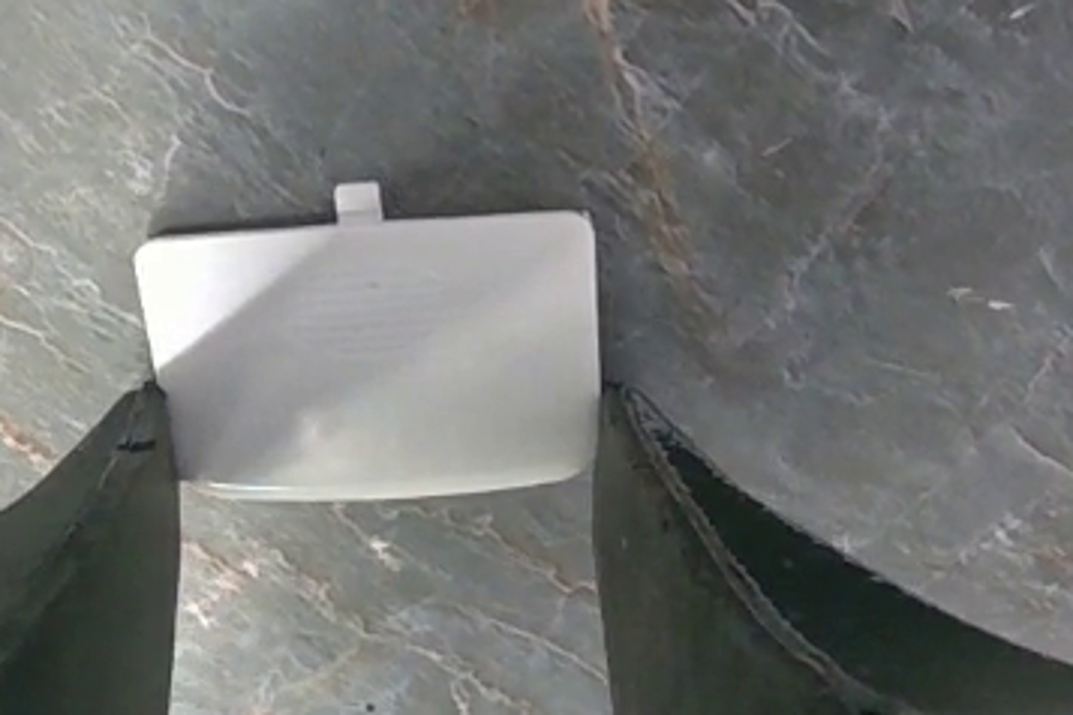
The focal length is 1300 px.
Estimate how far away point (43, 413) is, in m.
0.156
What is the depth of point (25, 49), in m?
0.131
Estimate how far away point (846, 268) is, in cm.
14.1
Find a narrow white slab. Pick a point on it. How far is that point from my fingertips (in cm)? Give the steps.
Where the fingertips would meet: pixel (393, 415), depth ~ 14.9 cm
Narrow white slab: pixel (371, 343), depth ~ 14.2 cm
Ahead = object depth - fingertip depth = 14.2 - 14.9 = -0.7 cm
Right of the fingertips ~ -0.2 cm
Down from the fingertips ~ -0.9 cm
Distance = sqrt(ahead**2 + right**2 + down**2) = sqrt((-0.7)**2 + (-0.2)**2 + (-0.9)**2) = 1.2 cm
